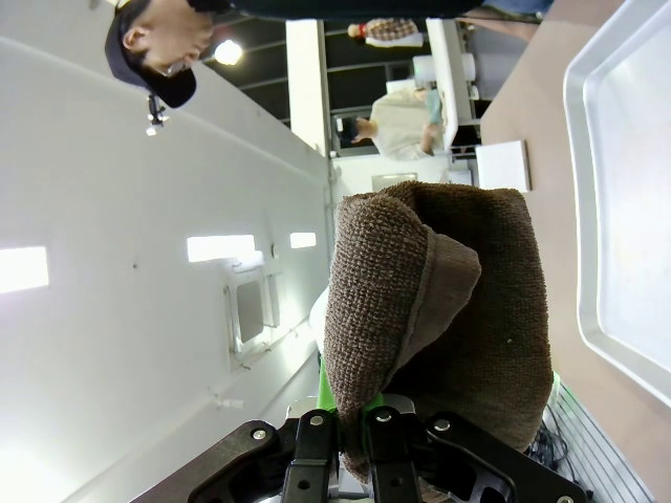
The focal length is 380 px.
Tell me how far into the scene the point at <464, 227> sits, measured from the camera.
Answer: 0.13 metres from the camera.
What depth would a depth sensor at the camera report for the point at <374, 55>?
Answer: About 5.57 metres from the camera.
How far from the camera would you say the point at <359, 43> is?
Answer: Depth: 5.58 metres.
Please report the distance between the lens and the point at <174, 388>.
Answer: 2.27 metres or so.
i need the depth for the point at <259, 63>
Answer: About 5.63 metres.
